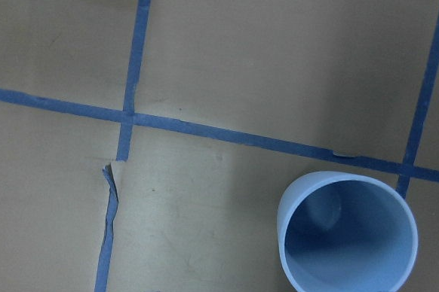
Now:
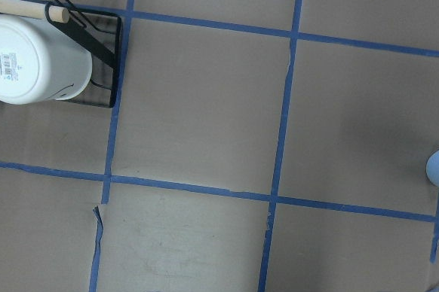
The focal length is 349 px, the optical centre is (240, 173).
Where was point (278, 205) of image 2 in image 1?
[413, 182]
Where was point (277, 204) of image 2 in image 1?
[412, 179]
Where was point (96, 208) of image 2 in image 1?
[107, 167]
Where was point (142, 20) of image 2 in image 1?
out of view
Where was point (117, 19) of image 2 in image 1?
out of view
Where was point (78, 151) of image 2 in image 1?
[78, 68]
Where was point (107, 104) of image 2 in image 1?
out of view
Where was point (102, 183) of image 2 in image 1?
[118, 125]
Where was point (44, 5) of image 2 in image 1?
out of view
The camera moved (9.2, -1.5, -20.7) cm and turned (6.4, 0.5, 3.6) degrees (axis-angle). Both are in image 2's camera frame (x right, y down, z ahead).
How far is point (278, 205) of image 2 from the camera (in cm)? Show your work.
In image 1: (413, 182)
Lens distortion: small
With the camera's turn undone = (413, 182) rotated by (-6.4, -0.5, -3.6) degrees = (412, 210)
Shift in x = 412 - 278 = 134 px
Pixels from centre = 412 - 240 = 172 px
Depth = (focal length · move right - pixels from centre · move ahead) / shift = (349 · 9.2 - 172 · (-20.7)) / 134 = (3210.8 - (-3560.4)) / 134 = 6771.2 / 134 = 50.5 cm
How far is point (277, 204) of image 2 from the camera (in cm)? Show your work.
In image 1: (412, 179)
Lens distortion: small
With the camera's turn undone = (412, 179) rotated by (-6.4, -0.5, -3.6) degrees = (411, 207)
Shift in x = 411 - 277 = 134 px
Pixels from centre = 411 - 240 = 171 px
Depth = (focal length · move right - pixels from centre · move ahead) / shift = (349 · 9.2 - 171 · (-20.7)) / 134 = (3210.8 - (-3539.7)) / 134 = 6750.5 / 134 = 50.4 cm
